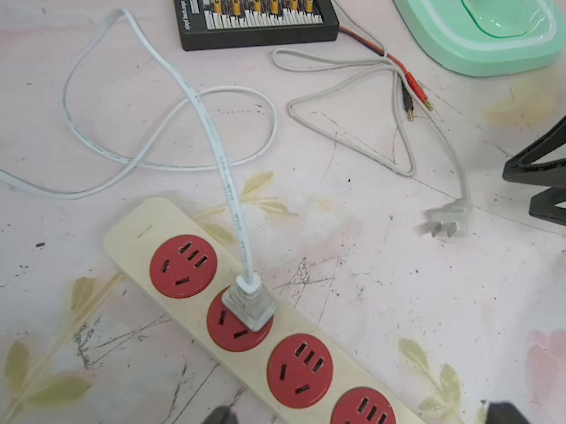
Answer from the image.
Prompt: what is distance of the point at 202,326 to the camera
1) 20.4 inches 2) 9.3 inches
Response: 2

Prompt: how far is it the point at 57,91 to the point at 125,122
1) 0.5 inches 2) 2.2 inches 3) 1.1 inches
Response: 2

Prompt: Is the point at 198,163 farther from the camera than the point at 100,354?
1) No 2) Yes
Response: 2

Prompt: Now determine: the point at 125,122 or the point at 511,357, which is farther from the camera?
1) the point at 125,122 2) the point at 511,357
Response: 1

